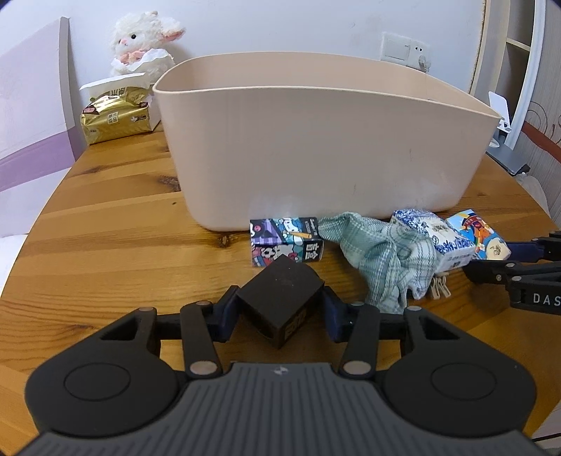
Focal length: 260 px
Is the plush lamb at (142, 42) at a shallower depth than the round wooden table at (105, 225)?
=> no
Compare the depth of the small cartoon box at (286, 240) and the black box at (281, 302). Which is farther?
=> the small cartoon box
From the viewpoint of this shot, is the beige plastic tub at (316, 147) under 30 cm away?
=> yes
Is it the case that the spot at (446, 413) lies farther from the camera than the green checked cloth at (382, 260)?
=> no
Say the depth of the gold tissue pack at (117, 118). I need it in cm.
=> 33.7 cm
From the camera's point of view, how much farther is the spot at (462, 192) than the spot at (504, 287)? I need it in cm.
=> 4.2 cm
